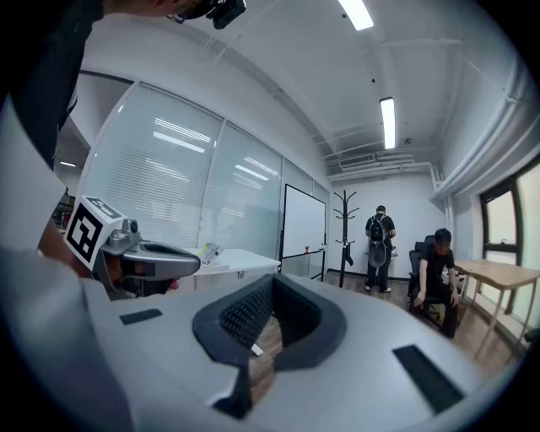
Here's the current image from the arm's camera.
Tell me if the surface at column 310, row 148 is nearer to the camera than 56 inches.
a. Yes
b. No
b
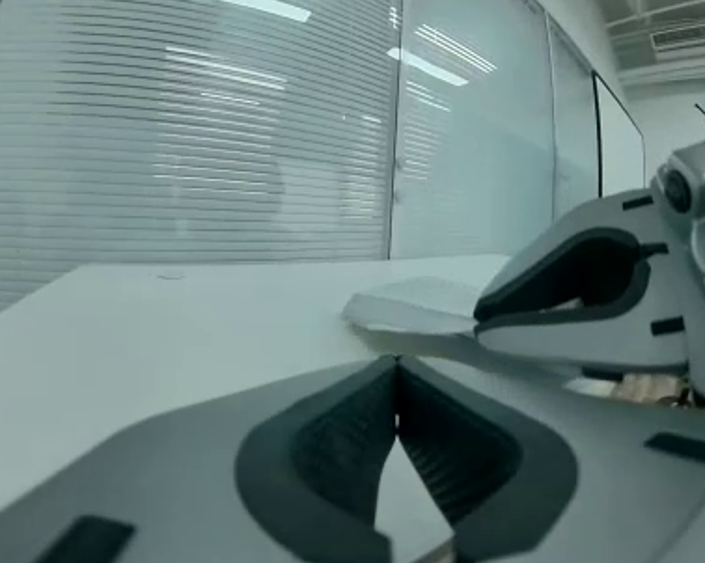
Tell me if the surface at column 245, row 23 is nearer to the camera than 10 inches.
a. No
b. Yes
a
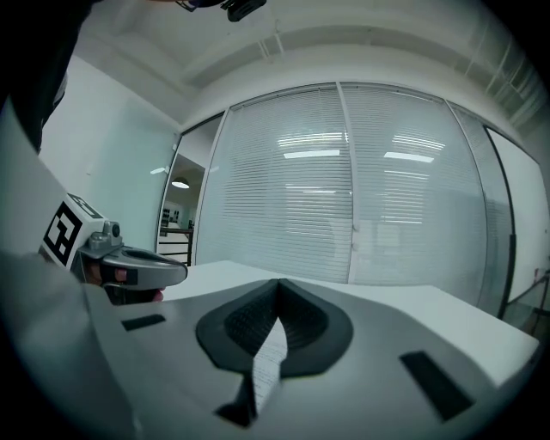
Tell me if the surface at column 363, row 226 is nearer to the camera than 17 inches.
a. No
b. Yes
a
